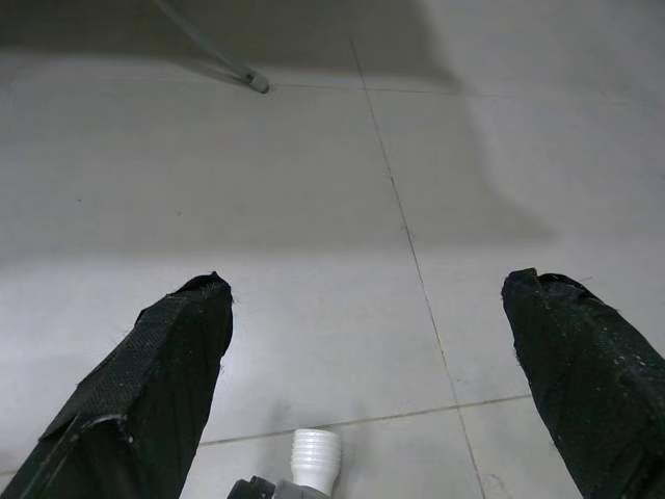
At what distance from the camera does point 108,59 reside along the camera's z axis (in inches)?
32.19

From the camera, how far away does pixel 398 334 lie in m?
0.592

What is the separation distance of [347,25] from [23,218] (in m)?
0.762

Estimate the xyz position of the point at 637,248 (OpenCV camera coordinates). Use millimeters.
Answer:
(581, 6, 792)

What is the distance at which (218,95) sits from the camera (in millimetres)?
795

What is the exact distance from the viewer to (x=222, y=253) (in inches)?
24.13

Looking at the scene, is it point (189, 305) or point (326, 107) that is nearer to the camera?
point (189, 305)

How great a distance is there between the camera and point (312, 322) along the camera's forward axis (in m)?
0.576

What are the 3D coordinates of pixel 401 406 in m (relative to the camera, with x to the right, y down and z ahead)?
(0.092, 0.205, 0.538)

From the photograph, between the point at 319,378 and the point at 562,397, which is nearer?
the point at 562,397

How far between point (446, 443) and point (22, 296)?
0.561 metres

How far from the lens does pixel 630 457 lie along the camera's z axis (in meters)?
0.064

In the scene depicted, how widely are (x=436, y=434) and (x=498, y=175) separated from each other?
1.668 feet

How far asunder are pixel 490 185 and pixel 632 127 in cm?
44.1

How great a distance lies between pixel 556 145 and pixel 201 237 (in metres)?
0.739

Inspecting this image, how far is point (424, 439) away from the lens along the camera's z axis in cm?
52.2

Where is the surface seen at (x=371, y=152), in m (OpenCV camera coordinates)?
(0.078, -0.173, 0.785)

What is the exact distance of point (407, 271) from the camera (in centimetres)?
65.4

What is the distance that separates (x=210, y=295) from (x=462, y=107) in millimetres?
904

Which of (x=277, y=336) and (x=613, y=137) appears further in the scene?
(x=613, y=137)

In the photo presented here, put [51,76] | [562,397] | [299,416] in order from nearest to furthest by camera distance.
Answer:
1. [562,397]
2. [299,416]
3. [51,76]

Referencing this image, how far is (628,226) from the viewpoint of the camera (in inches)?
31.96

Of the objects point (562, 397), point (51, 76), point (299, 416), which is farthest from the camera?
point (51, 76)
